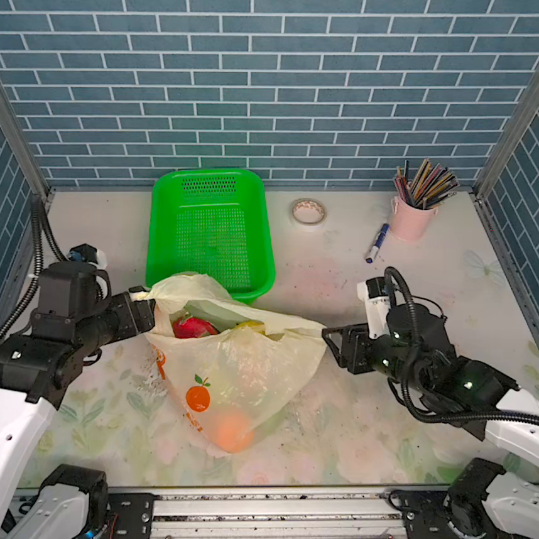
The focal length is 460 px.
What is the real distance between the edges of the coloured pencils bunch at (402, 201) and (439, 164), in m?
0.119
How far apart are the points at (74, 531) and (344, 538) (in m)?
0.425
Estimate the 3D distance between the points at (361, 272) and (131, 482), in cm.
64.1
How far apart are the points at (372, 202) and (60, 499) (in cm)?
97.5
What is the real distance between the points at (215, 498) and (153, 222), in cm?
56.4
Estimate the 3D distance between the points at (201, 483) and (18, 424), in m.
0.440
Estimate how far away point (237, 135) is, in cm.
114.0
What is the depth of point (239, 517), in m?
0.766
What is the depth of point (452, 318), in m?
1.010
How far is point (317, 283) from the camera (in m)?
1.041
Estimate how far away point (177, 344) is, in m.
0.768
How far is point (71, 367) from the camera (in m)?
0.521
